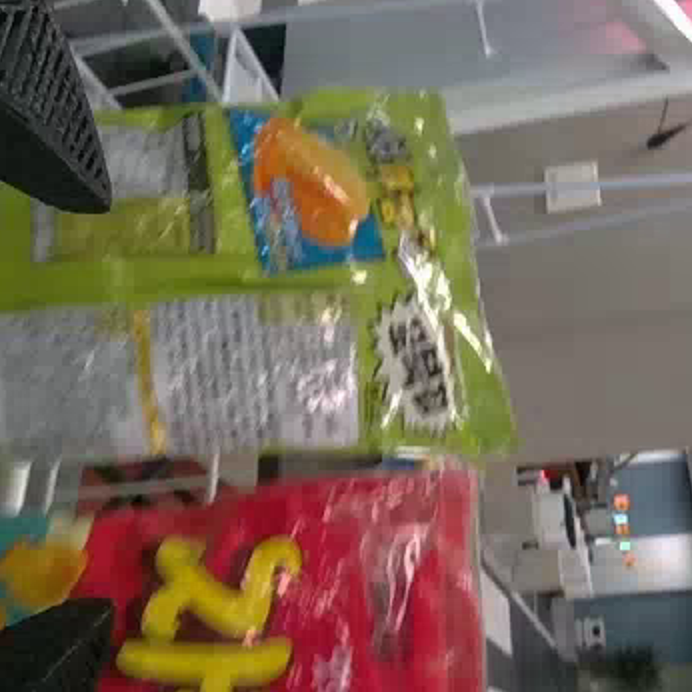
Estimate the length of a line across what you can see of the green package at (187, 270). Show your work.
Real span ≈ 13.4 cm
Opposite edges: (173, 108), (204, 455)
Span in the image = √((204 − 173)² + (455 − 108)²) = 348 px
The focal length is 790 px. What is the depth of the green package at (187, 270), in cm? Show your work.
Distance from the camera = focal length × real span / span in the image = 790 × 13.4 / 348 = 30.4 cm
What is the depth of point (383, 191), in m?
0.315
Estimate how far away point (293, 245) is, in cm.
29.5
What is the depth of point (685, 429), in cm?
207.5
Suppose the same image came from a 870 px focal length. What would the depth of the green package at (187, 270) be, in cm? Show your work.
Distance from the camera = focal length × real span / span in the image = 870 × 13.4 / 348 = 33.5 cm
